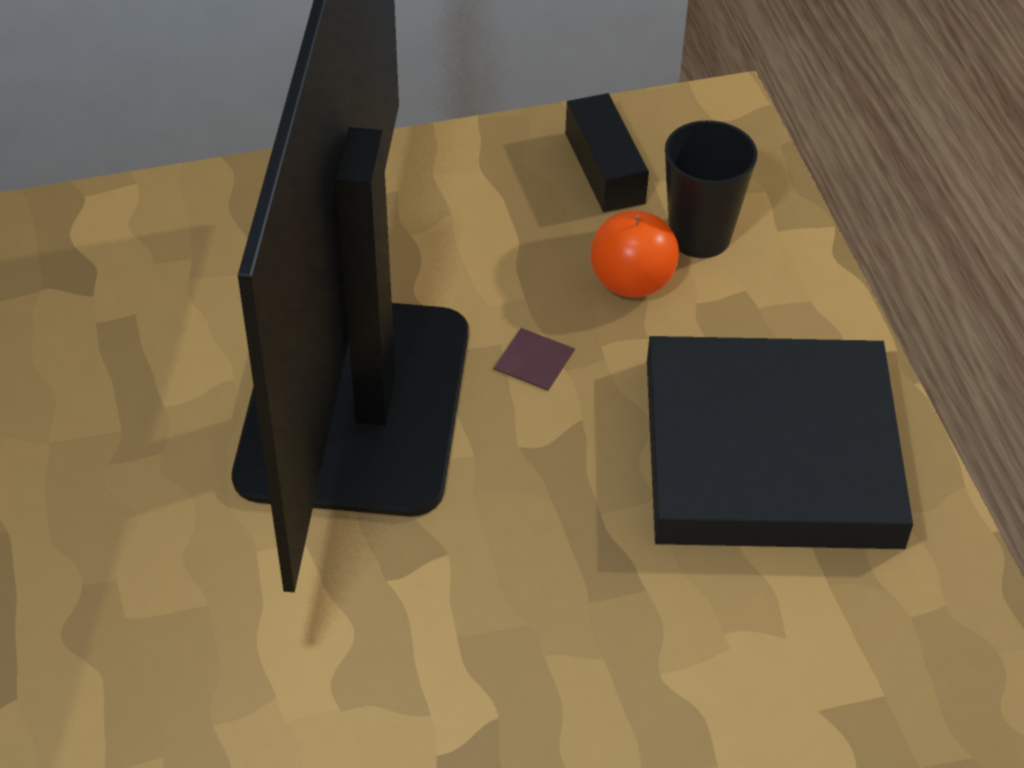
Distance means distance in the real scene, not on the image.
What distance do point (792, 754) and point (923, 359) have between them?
1159 mm

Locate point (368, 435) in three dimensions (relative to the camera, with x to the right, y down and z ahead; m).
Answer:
(-0.116, 0.042, 1.466)

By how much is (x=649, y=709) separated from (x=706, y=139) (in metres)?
0.53

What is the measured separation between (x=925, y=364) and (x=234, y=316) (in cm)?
111.3

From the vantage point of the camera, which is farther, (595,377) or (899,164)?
(899,164)

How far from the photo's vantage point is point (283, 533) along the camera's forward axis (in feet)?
3.95

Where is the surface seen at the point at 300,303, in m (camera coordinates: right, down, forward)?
(-0.137, -0.052, 1.179)

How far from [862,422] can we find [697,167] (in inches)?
11.72

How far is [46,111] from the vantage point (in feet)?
6.17

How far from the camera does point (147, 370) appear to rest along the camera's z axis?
1.52 metres

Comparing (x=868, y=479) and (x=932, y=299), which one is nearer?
(x=868, y=479)

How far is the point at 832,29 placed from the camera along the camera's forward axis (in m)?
2.80

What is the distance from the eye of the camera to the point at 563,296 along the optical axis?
5.193ft

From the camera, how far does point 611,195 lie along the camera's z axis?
1635 millimetres

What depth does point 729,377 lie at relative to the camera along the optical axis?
1480mm

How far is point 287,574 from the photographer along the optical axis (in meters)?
1.24

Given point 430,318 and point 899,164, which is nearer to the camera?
point 430,318
